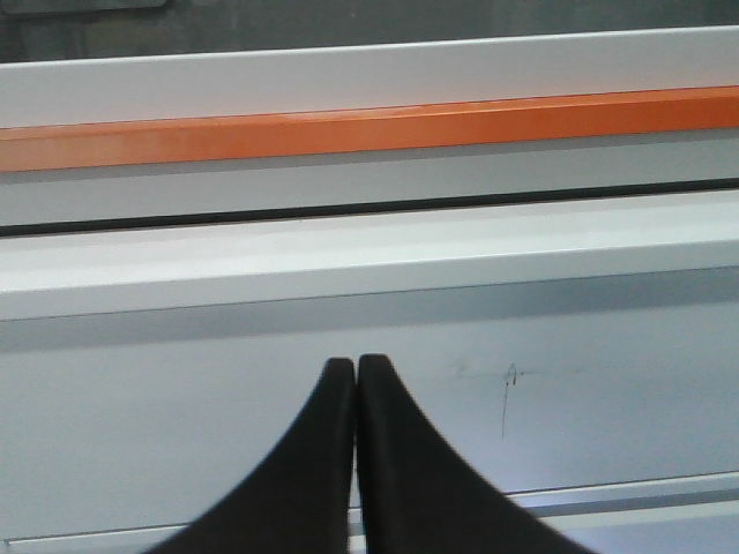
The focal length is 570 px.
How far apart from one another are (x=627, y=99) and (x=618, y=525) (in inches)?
12.85

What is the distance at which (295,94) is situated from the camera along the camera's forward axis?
0.342 m

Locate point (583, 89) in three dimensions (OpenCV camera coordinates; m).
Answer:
(0.140, -0.103, 0.355)

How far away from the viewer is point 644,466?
1.419ft

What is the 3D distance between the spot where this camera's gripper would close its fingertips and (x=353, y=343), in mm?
245

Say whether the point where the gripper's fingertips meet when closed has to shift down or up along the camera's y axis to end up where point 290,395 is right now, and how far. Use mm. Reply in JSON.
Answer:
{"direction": "down", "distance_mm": 63}

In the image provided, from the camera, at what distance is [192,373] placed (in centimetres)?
36.0

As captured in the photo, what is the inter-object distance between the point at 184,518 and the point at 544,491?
0.268m

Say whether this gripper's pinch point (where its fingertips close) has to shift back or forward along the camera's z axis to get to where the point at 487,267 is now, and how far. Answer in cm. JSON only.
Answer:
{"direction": "forward", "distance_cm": 21.8}

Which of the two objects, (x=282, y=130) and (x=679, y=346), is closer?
(x=282, y=130)

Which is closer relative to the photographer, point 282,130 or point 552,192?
point 282,130

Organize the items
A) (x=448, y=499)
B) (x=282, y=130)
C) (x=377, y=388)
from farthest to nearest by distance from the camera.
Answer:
(x=282, y=130)
(x=377, y=388)
(x=448, y=499)

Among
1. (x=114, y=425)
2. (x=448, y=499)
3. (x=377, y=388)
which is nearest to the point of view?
(x=448, y=499)

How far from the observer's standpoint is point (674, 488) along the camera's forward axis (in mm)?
442

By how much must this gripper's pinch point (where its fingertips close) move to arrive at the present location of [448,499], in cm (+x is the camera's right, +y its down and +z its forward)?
(1.0, -0.1, -5.3)

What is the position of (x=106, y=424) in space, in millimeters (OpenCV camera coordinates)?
(-164, 111, 371)

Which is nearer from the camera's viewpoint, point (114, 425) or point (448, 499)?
point (448, 499)

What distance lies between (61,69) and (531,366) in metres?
0.346

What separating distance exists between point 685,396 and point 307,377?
26.9 centimetres

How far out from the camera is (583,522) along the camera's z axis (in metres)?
0.444

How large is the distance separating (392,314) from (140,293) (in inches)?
5.94

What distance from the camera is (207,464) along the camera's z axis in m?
0.392

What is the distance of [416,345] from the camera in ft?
1.212

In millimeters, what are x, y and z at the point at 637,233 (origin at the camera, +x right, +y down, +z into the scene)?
(171, -13, 349)

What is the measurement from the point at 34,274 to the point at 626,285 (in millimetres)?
360

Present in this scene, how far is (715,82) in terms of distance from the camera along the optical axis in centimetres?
36.1

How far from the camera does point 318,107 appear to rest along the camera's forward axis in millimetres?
346
